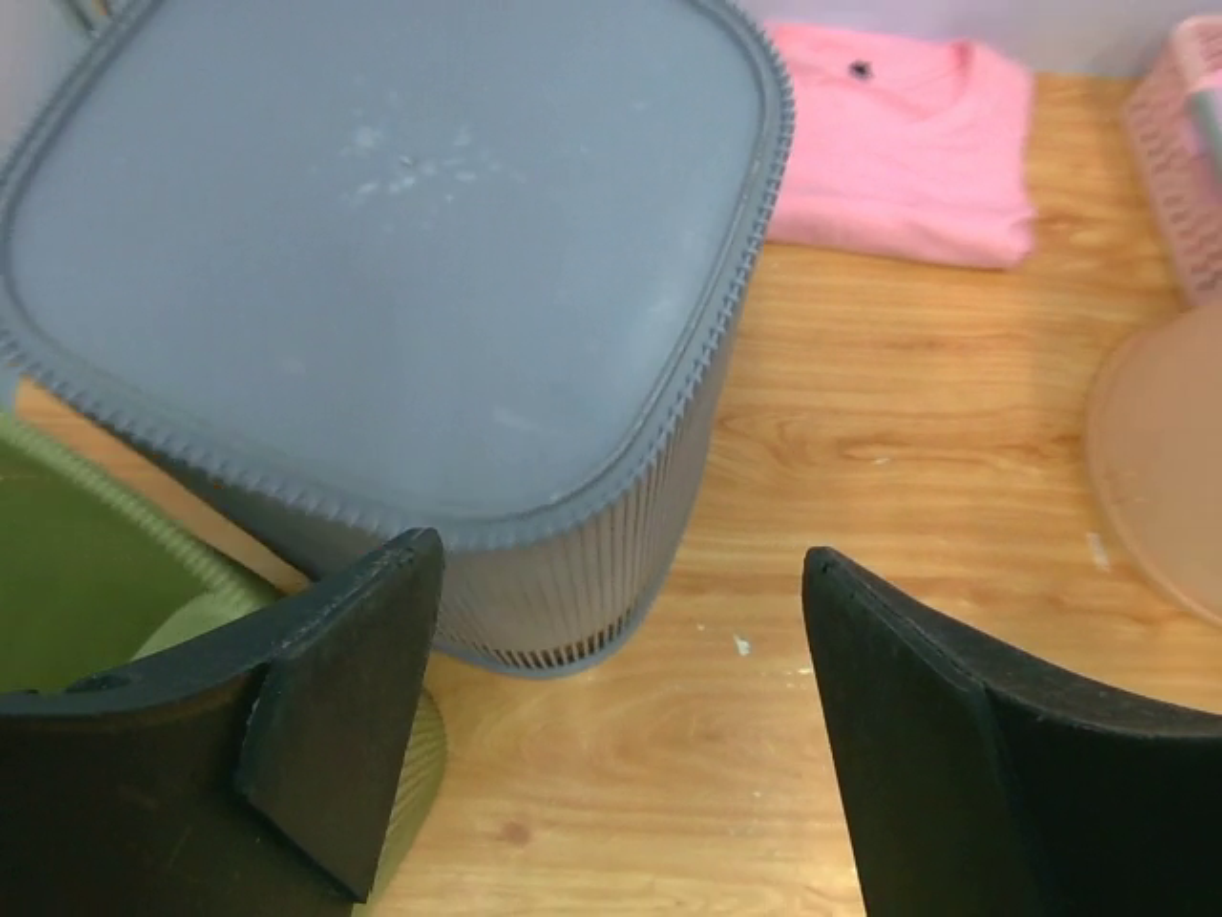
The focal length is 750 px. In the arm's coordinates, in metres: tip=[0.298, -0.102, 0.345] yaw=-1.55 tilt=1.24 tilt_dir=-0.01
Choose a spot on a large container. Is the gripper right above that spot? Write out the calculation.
Large container: pixel (392, 266)
Spot straight below the gripper: (582, 684)
Gap right in the picture ≈ -0.062 m
Gap up in the picture ≈ 0.085 m
Picture right, in the arm's axes = (cos(yaw), sin(yaw)) = (cos(-1.55), sin(-1.55)) = (0.021, -1.000)
Picture up, in the arm's axes = (-sin(yaw), cos(yaw)) = (1.000, 0.021)
Move = gap right · picture right + gap up · picture up = -0.062 · (0.021, -1.000) + 0.085 · (1.000, 0.021) = (0.084, 0.064) m
Target = tip + move = (0.298, -0.102) + (0.084, 0.064) = (0.382, -0.038) m
Distance to move = √(0.084² + 0.064²) = 0.106 m
Lined up (within 0.02 m)? 0.106 ≥ 0.02, so no
